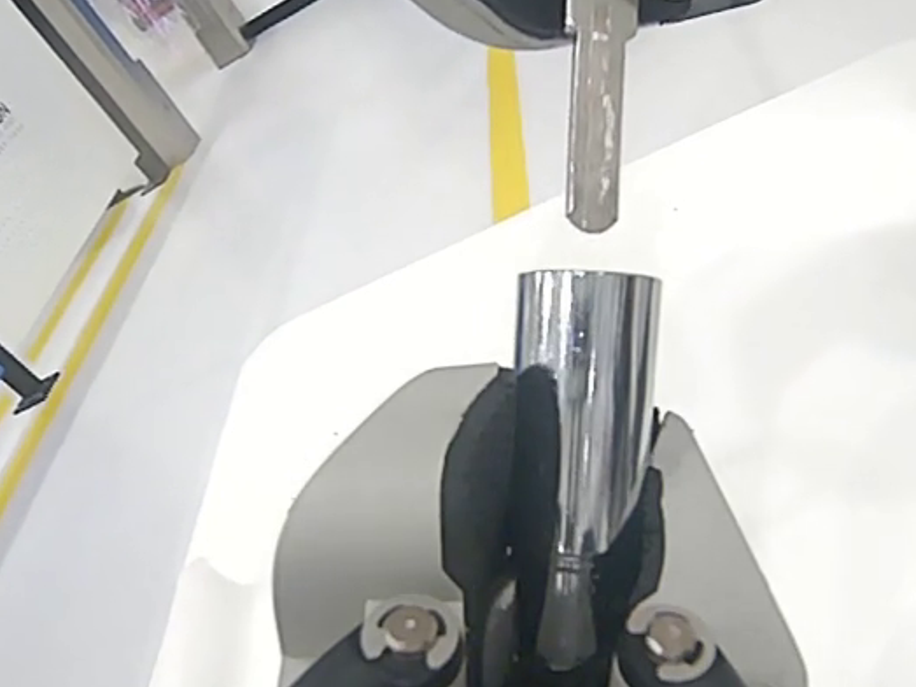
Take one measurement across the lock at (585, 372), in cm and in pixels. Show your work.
True span ≈ 3.9 cm
Edge pixels: (575, 553), (591, 270)
Apparent span = sqrt((591 - 575)^2 + (553 - 270)^2) = 283 px
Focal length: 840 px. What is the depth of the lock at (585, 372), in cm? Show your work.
Depth = focal length * true span / apparent span = 840 * 3.9 / 283 = 11.6 cm
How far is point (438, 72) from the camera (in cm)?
294.4
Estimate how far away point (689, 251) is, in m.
0.53
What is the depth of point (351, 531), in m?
0.10
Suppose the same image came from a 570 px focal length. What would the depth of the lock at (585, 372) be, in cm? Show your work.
Depth = focal length * true span / apparent span = 570 * 3.9 / 283 = 7.9 cm
